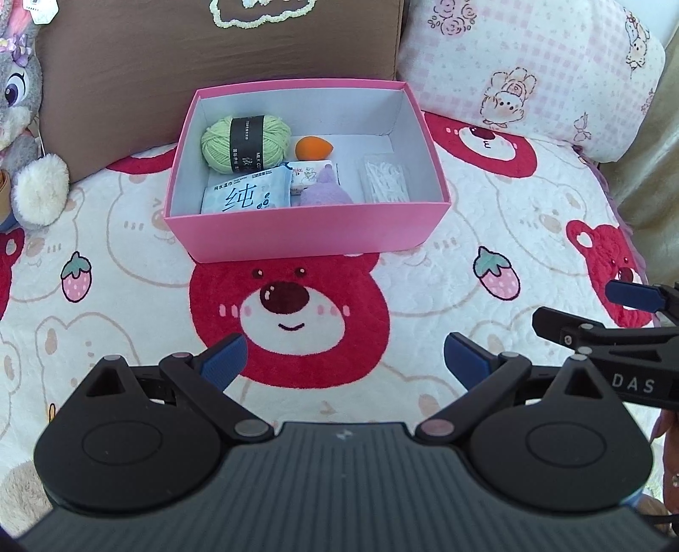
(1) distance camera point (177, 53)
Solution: 318 millimetres.
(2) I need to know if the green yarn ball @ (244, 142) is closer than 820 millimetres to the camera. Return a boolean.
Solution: True
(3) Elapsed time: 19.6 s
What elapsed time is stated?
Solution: The stated elapsed time is 19.6 s.
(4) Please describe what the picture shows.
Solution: A black gripper with blue pads is positioned in front of an open pink box containing yarn, packets, a clear container and other small items, with cushions and a plush toy nearby.
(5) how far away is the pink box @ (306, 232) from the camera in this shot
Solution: 320 millimetres.
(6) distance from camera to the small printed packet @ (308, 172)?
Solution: 403 millimetres.
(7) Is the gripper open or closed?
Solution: The gripper is open.
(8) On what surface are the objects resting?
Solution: The objects rest on a soft, pale fabric cover printed with bear faces and strawberries.
